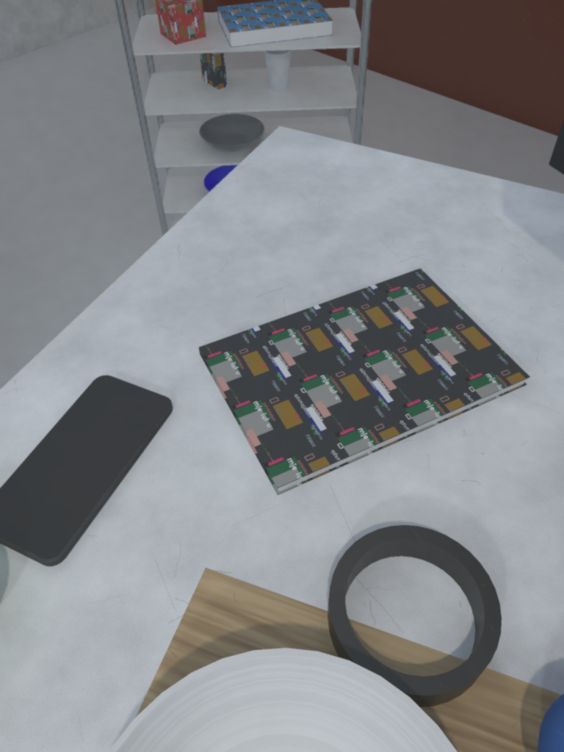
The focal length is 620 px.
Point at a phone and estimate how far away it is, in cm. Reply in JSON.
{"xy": [78, 468], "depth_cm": 42.3}
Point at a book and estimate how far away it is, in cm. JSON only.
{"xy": [356, 376], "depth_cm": 46.9}
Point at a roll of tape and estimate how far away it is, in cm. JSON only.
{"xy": [454, 568], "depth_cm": 36.5}
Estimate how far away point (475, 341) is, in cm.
49.0
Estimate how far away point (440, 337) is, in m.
0.494
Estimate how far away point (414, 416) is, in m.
0.443
